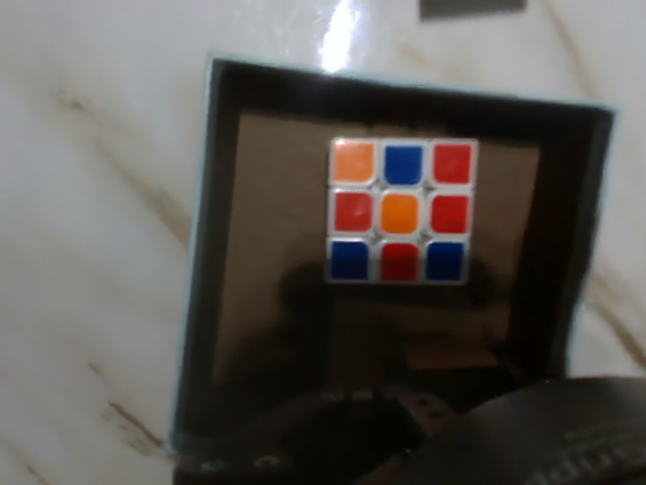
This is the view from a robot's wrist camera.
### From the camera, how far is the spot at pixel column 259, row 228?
11.4 in

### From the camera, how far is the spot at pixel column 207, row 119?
8.4 in

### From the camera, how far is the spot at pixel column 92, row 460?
12.2 in

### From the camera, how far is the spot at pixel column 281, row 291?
11.6 in

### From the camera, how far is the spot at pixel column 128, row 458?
12.2 in

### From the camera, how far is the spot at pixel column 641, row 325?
11.8 in

